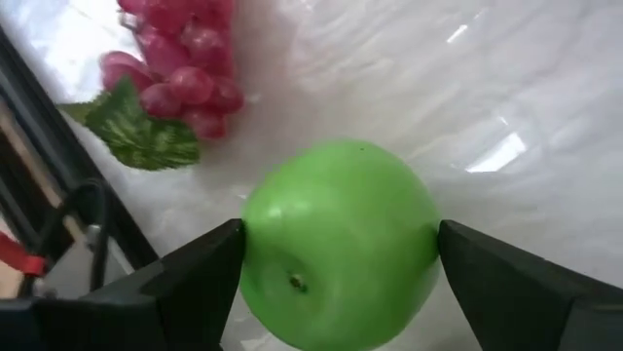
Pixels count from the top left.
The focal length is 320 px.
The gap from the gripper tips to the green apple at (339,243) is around 2 centimeters.
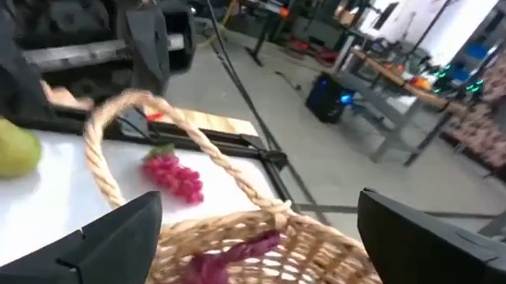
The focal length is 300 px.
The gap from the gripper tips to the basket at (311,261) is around 25 centimeters.
